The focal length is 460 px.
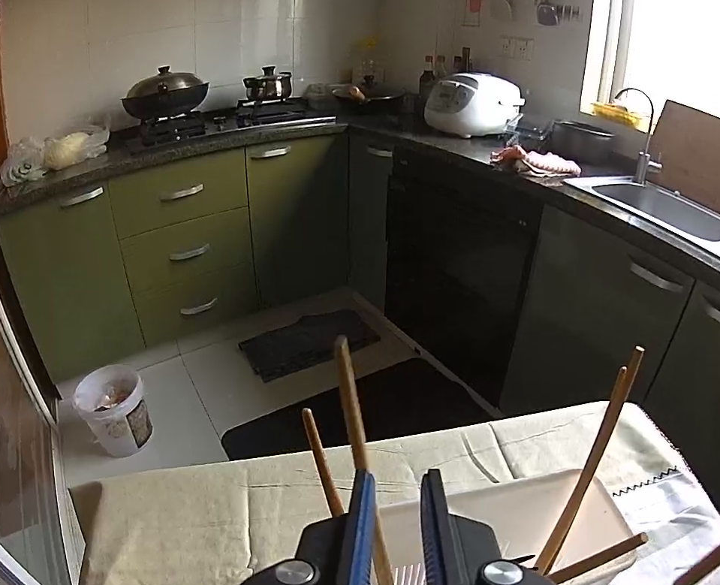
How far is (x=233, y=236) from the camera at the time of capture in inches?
63.28

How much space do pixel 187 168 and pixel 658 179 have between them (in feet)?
4.74

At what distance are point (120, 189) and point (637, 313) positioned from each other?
1455 millimetres

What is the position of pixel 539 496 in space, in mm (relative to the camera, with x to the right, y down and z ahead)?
(92, 102, 206)

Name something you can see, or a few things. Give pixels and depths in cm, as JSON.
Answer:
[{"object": "bench", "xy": [173, 525], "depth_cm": 34.0}, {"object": "white utensil basket", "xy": [606, 518], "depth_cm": 18.6}]

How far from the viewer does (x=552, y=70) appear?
4.709 feet

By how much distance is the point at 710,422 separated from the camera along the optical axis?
2.318ft

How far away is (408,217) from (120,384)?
1076 millimetres

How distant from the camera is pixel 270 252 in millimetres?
1723

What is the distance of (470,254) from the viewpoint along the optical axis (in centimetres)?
126.5

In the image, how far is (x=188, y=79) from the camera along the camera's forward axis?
144.8 cm

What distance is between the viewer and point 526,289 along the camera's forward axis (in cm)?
111.7

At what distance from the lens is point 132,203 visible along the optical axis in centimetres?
134.8

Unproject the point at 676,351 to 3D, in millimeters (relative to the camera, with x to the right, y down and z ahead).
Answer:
(633, 95, 768)

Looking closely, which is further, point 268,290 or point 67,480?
point 268,290

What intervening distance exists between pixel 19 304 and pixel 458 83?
159.6 cm

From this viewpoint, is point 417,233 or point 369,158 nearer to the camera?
point 417,233

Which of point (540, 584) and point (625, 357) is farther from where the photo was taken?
point (625, 357)
